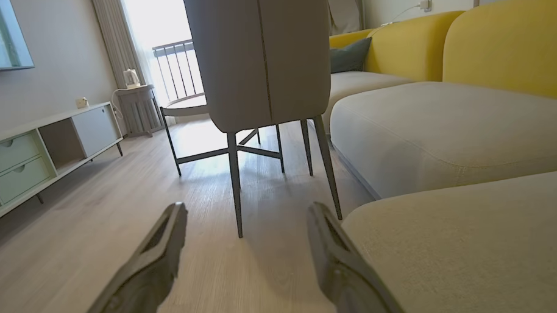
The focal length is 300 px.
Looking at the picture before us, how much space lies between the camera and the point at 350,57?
2.454 m

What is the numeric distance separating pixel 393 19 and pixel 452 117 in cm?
237.3

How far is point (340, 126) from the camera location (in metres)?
1.506

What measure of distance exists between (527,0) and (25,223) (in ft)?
8.728

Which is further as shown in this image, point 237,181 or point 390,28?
point 390,28

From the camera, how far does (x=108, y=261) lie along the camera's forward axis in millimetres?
1112

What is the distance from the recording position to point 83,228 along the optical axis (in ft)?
4.632

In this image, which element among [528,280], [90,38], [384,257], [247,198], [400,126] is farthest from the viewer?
[90,38]

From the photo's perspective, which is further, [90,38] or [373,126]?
[90,38]

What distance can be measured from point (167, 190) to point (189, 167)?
32.5cm

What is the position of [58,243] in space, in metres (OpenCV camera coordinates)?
(-1.057, 0.422, 1.309)

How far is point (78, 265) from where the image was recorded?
111.1 cm

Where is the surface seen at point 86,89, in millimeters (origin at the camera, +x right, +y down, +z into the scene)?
(-1962, -693, 2851)

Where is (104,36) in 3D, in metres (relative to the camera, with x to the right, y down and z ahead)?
(-2.061, -1.437, 3.338)

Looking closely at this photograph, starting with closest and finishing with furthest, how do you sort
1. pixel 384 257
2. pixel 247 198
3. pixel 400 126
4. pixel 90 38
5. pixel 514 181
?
pixel 384 257 < pixel 514 181 < pixel 400 126 < pixel 247 198 < pixel 90 38

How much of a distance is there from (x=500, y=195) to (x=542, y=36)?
1000 mm

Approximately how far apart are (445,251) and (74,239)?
1545mm

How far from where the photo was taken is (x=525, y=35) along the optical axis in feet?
3.914

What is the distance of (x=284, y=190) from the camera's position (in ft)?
4.772

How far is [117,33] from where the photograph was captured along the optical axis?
3.344 meters

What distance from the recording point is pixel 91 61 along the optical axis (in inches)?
119.70

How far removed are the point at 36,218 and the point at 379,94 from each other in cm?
203.6

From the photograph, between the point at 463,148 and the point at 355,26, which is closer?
the point at 463,148
